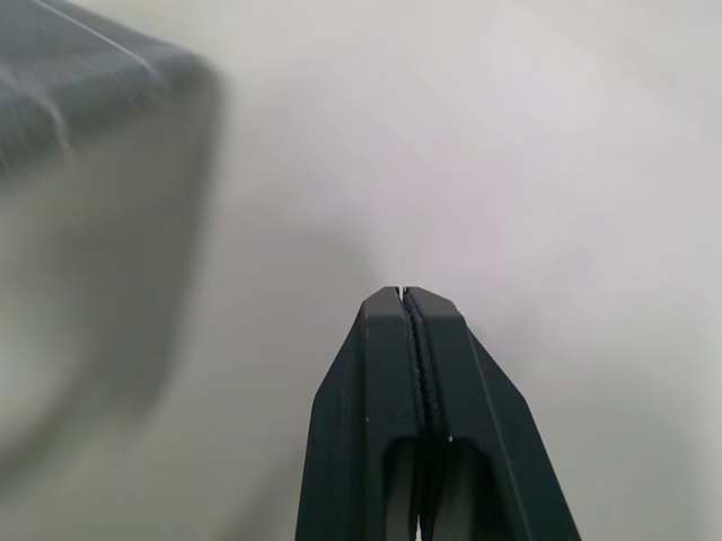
| front-most of the surface at (369, 223), the surface at (476, 383) | surface at (476, 383) |
| the surface at (225, 195) z-depth (inches) | 4.9 |
| the surface at (173, 334) depth (inches) | 4.2 |
| the surface at (178, 335) camera range (inches) | 4.2 |
